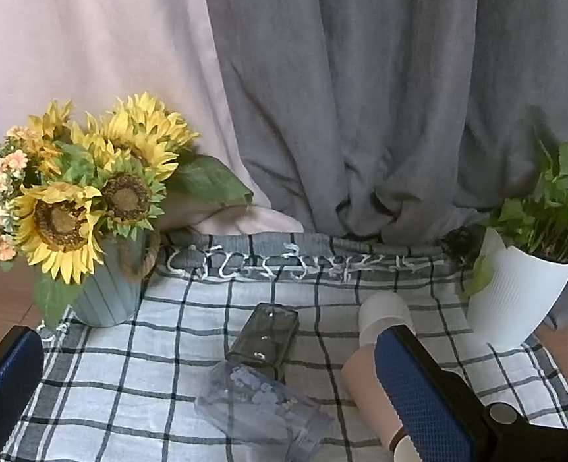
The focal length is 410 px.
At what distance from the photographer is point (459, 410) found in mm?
75

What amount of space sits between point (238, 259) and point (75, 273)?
0.293m

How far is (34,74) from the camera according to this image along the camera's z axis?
41.3 centimetres

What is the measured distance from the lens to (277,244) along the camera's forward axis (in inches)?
24.02

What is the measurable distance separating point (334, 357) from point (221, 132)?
339 mm

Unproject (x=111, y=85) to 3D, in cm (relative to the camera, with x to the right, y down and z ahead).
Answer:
(-22.1, -19.2, 47.1)

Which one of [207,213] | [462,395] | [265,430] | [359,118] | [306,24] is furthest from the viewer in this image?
[207,213]

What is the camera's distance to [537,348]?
48.5 cm

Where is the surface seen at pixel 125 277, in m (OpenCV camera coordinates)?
(-0.181, 0.055, 0.440)

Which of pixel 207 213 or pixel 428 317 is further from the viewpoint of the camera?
pixel 207 213

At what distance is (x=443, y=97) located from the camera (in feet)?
1.478

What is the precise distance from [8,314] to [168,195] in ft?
0.958

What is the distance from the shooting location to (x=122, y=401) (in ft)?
1.255

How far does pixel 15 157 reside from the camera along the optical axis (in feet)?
0.999

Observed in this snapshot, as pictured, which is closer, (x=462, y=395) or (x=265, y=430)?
(x=462, y=395)

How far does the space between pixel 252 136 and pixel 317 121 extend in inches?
5.04

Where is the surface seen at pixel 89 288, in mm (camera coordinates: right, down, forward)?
(-220, 69, 422)

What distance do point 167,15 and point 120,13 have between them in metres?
0.061

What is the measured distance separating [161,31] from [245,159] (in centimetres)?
24.6

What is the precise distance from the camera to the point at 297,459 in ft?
1.055

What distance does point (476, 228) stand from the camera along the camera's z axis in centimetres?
62.7

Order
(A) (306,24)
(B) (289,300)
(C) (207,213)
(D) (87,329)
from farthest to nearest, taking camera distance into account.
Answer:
1. (C) (207,213)
2. (B) (289,300)
3. (D) (87,329)
4. (A) (306,24)
